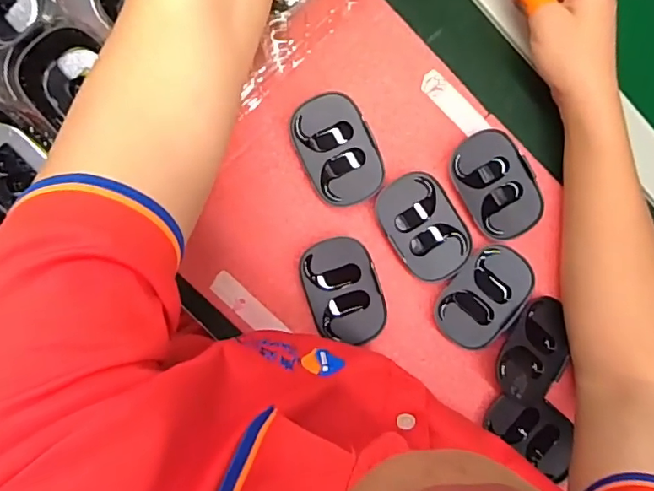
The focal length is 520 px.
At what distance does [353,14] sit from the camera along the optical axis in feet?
1.384

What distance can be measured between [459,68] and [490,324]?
0.700 ft

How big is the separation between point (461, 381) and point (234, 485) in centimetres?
28.8

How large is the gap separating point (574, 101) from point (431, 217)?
134 millimetres

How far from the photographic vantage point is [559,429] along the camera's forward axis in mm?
429

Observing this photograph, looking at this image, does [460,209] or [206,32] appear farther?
[460,209]

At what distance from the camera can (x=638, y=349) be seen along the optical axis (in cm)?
37.5

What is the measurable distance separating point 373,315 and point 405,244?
0.205 feet

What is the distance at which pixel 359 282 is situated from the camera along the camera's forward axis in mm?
419

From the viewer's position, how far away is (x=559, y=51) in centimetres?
37.7

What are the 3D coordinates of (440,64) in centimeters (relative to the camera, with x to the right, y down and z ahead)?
(9.3, -14.7, 42.3)

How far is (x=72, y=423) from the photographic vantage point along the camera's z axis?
17.5cm

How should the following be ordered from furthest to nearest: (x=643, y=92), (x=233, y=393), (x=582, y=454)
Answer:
(x=643, y=92), (x=582, y=454), (x=233, y=393)

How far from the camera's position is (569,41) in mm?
373

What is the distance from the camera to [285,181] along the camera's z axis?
0.423 metres

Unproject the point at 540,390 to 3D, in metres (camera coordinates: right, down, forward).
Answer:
(0.175, 0.119, 0.424)

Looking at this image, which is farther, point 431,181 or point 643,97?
point 643,97

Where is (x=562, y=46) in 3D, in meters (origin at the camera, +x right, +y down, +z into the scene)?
(0.170, -0.144, 0.375)

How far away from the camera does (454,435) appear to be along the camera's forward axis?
1.101 feet

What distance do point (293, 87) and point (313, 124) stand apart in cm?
3.5

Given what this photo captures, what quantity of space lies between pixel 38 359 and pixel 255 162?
267 mm

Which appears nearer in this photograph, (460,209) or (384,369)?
(384,369)

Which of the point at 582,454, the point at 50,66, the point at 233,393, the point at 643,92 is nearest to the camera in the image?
the point at 233,393
